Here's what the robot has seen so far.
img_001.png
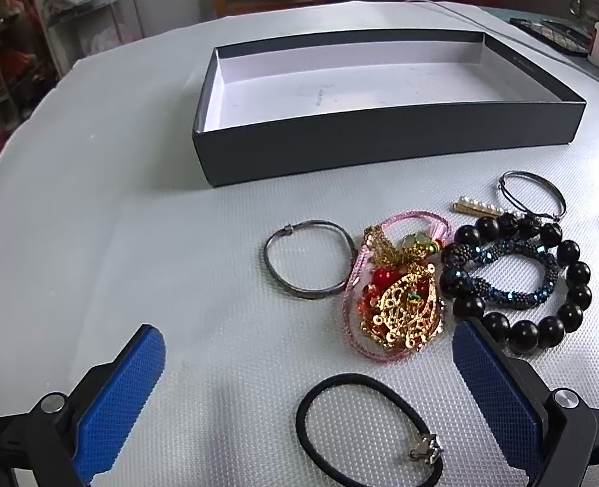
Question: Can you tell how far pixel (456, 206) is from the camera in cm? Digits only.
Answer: 19.1

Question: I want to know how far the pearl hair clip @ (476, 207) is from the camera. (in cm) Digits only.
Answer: 18.7

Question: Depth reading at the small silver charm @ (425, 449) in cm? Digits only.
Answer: 11.2

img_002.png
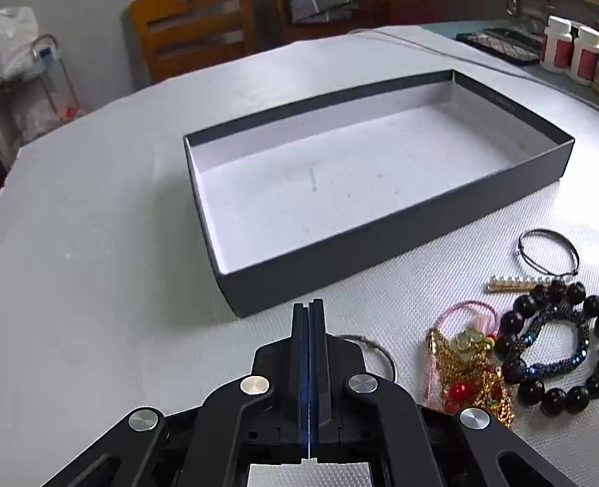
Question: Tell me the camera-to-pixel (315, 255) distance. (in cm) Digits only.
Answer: 18.9

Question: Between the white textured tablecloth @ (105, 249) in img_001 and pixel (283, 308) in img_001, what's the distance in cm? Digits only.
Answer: 12.0

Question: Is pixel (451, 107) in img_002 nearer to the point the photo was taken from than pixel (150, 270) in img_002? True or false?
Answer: false

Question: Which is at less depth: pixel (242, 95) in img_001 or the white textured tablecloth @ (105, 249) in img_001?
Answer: white textured tablecloth @ (105, 249) in img_001

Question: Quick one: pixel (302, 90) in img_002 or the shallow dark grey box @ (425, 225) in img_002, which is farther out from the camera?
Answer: pixel (302, 90) in img_002

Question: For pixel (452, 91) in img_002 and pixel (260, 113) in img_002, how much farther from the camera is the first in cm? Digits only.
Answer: 5.1

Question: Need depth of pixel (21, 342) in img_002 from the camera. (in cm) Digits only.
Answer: 20.4

